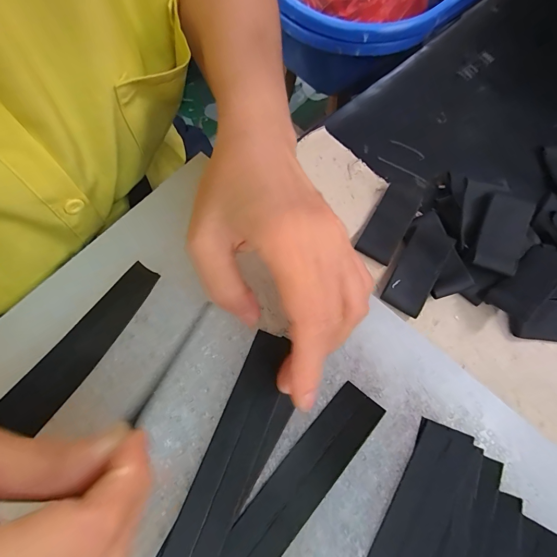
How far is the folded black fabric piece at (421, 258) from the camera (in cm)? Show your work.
Endpoints: (438, 218), (396, 309)
Real size ≈ 6.9 cm
Apparent size = √((438 − 396)² + (309 − 218)²) = 100 px
Focal length ≈ 330 px
Depth = focal length × real size ÷ apparent size = 330 × 6.9 ÷ 100 = 22.8 cm
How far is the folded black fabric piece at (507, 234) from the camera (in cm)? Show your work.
Endpoints: (517, 198), (491, 270)
Real size ≈ 5.3 cm
Apparent size = √((517 − 491)² + (270 − 198)²) = 77 px
Depth = focal length × real size ÷ apparent size = 330 × 5.3 ÷ 77 = 22.7 cm
